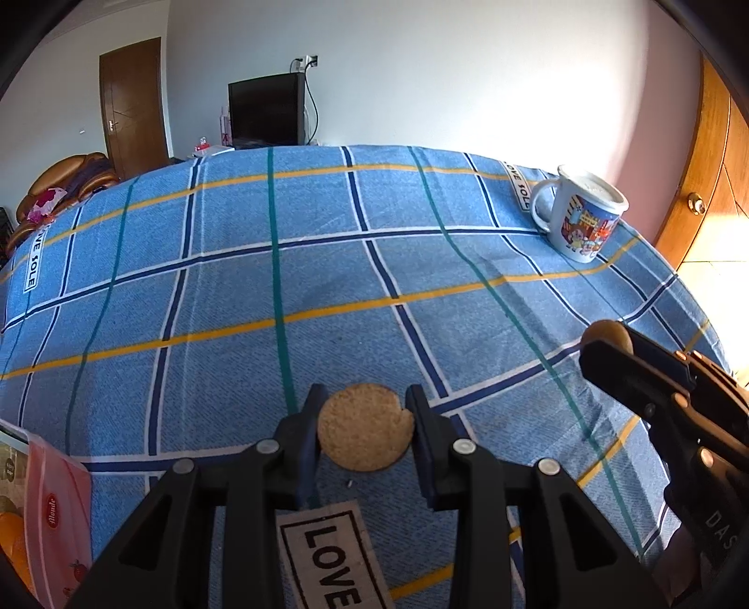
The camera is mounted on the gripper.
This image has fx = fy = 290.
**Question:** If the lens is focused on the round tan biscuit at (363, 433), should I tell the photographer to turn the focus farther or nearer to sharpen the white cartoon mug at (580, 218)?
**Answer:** Farther

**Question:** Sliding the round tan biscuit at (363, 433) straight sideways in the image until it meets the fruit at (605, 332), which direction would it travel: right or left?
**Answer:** Right

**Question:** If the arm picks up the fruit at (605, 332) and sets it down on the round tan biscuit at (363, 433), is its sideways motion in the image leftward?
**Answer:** Yes

